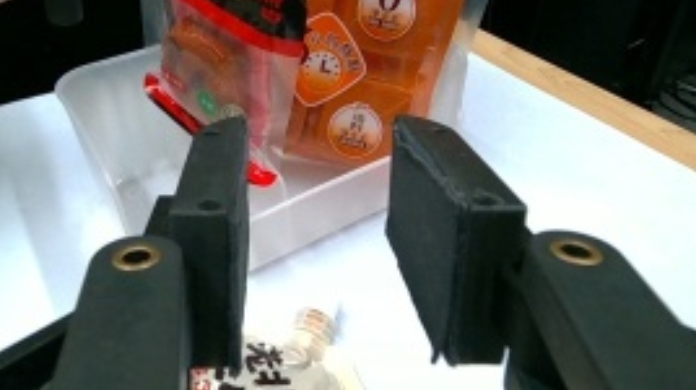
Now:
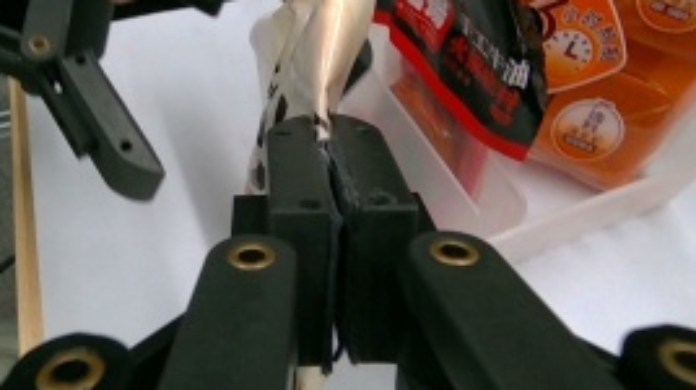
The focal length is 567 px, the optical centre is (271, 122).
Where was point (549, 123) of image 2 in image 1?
[324, 128]
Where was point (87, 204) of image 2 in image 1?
out of view
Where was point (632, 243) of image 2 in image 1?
hidden
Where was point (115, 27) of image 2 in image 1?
out of view
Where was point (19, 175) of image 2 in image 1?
out of view
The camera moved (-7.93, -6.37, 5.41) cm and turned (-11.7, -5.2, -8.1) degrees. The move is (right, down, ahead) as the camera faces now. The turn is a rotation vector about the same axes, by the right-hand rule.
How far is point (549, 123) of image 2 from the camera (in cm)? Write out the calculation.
Match in image 1: (324, 128)
Lens distortion: small
With the camera's turn undone = (324, 128) rotated by (11.7, 5.2, 8.1) degrees = (385, 22)
Disparity in x = 385 - 549 = -164 px
Pixels from centre = 385 - 271 = 114 px
Depth = (focal length * move right - pixels from centre * move ahead) / disparity = (567 * (-7.93) - 114 * 5.41) / (-164) = (-4496.31 - 616.74) / (-164) = -5113.05 / (-164) = 31.2 cm
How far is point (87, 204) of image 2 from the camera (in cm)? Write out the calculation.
Match in image 1: out of view, so can't triangulate
Depth ≈ 32.3 cm
